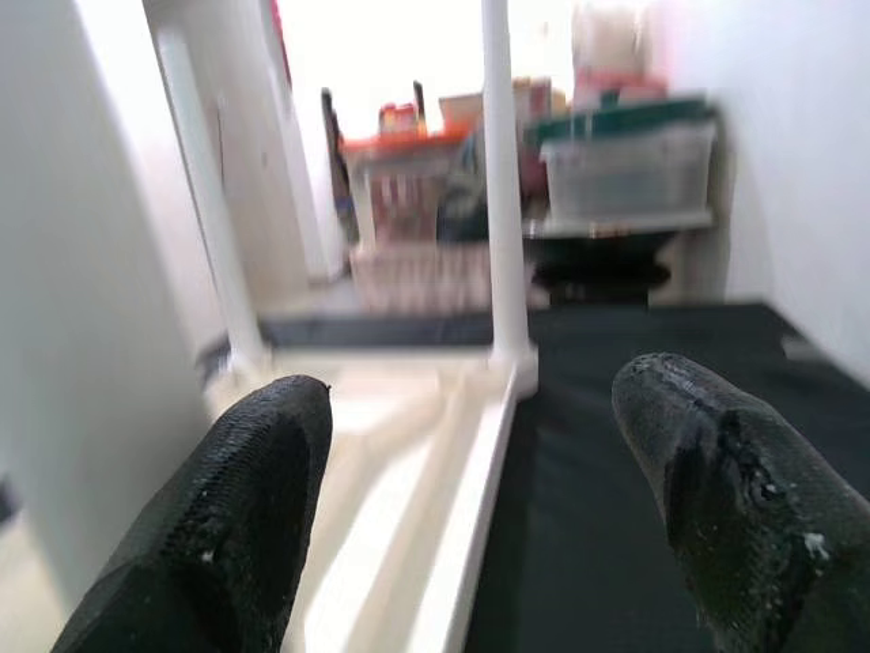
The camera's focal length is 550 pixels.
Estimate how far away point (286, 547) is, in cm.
7.8
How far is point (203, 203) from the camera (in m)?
0.621
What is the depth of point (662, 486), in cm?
8.6
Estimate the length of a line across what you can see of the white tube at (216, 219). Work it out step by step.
True span ≈ 38.4 cm
Edges: (173, 32), (251, 367)
Span in the image = sqrt((251 - 173)^2 + (367 - 32)^2) = 344 px
